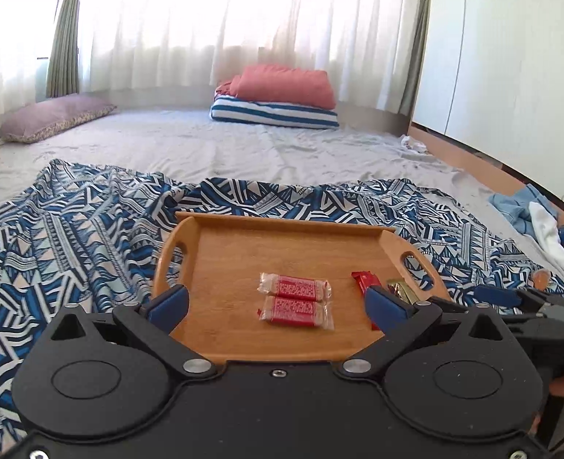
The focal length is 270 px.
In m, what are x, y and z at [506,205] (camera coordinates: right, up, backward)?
(0.751, 0.072, -0.676)

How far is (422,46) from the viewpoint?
133.9 cm

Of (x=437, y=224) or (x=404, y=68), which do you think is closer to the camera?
(x=437, y=224)

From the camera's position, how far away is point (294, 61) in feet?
4.708

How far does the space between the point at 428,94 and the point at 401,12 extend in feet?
2.168

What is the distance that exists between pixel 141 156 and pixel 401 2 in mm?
1883

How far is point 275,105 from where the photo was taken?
4.008 feet

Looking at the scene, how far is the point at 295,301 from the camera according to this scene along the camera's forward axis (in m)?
0.299

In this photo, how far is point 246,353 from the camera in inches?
9.37

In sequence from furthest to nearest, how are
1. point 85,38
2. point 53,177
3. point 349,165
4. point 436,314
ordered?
point 85,38 > point 349,165 > point 53,177 > point 436,314

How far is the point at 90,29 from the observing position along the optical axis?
0.995 metres

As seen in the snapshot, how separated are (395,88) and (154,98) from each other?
1.571 m

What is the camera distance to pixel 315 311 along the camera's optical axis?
0.953 ft

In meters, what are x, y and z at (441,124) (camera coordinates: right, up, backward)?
(0.880, 0.573, -1.236)

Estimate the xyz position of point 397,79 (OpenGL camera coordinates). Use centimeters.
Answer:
(79.1, 101.1, -153.5)

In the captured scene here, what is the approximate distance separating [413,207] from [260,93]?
3.198ft

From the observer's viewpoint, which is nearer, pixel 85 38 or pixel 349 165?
pixel 349 165

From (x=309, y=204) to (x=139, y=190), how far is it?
1.104ft

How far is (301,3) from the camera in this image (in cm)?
121.3

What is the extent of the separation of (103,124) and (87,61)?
0.663 m

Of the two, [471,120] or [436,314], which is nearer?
[436,314]

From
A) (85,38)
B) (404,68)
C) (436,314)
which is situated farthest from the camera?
(404,68)

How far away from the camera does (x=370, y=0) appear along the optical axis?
1218 mm
